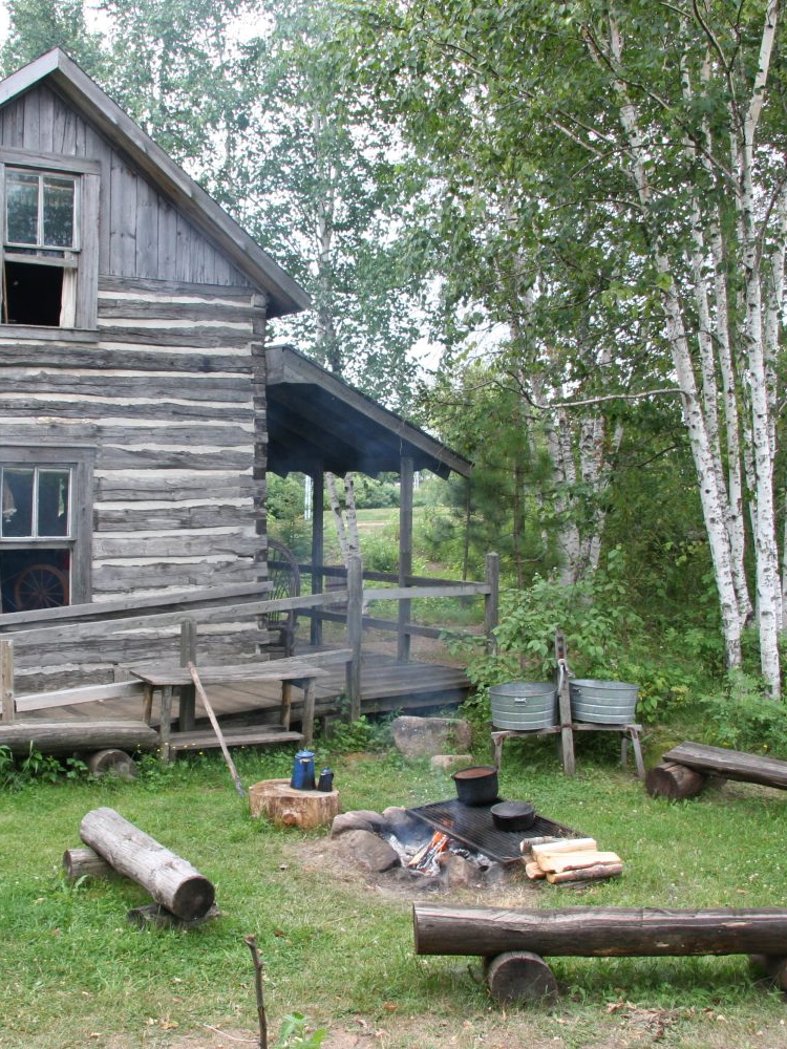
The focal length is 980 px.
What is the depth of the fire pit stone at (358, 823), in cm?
705.9
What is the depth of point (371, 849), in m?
6.55
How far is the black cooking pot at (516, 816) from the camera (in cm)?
700.8
